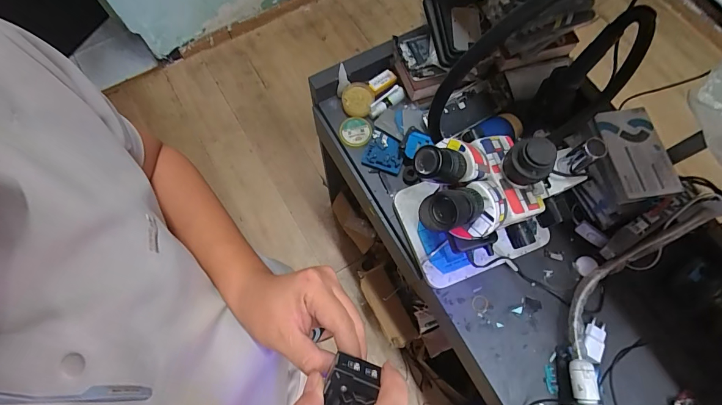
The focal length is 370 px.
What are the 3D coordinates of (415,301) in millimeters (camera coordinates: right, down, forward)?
(173, 311, 1156)

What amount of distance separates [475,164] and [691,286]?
54.9 centimetres

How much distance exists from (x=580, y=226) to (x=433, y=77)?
40.3cm

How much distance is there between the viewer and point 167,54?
1.707m

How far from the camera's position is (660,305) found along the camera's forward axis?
2.166ft

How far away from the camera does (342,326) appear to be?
30.5 cm

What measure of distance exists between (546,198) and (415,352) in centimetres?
99.4

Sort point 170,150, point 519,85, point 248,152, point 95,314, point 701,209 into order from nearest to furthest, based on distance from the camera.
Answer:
1. point 95,314
2. point 170,150
3. point 701,209
4. point 519,85
5. point 248,152

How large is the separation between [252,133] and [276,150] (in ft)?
0.488

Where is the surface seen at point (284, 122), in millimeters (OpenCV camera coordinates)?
(-341, -357, 1630)

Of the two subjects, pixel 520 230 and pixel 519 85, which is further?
pixel 519 85

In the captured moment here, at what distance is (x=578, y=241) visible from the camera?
70.2 cm

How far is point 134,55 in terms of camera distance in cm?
180.1

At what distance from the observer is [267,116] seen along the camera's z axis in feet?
5.443

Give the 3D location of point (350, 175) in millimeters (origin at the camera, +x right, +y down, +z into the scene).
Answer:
(-22, -59, 798)

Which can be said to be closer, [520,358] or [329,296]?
[329,296]

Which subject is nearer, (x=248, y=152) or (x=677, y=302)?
(x=677, y=302)

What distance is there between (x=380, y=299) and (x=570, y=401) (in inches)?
25.90

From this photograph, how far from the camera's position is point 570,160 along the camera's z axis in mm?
528

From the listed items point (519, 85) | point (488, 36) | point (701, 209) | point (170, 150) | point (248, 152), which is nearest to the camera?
point (488, 36)

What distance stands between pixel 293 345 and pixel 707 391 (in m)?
0.748

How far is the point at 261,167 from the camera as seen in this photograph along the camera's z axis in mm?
1580

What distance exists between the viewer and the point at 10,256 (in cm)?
18.3
